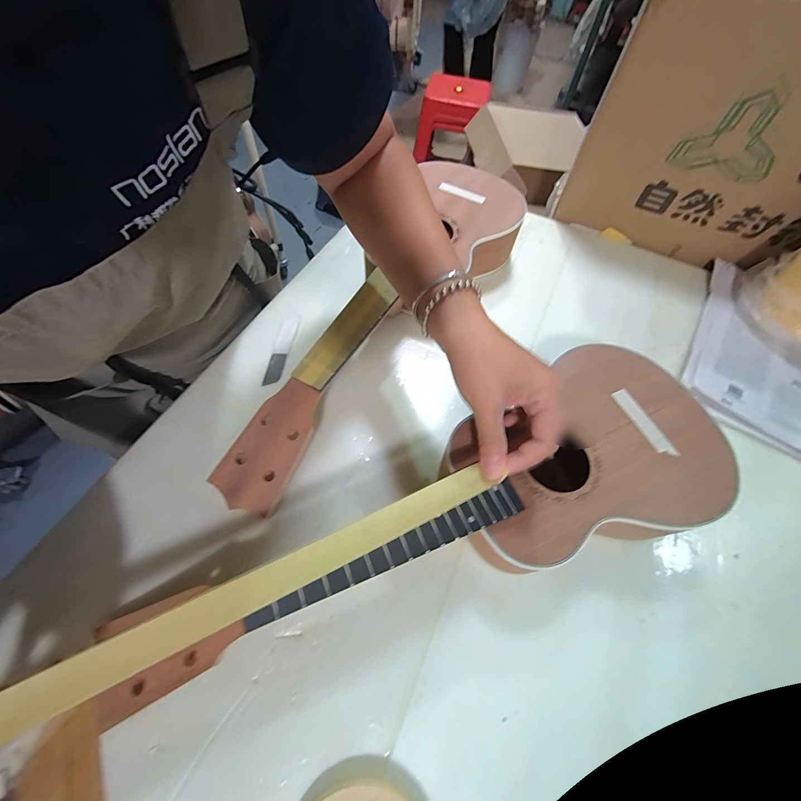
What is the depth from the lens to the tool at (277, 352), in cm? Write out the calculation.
Edge pixels: (292, 318), (269, 385)
Actual span parallel to the image plane ≈ 8.3 cm
Apparent span = sqrt((292 - 269)^2 + (385 - 318)^2) = 71 px
Focal length ≈ 350 px
Distance = focal length * actual span / apparent span = 350 * 8.3 / 71 = 40.9 cm
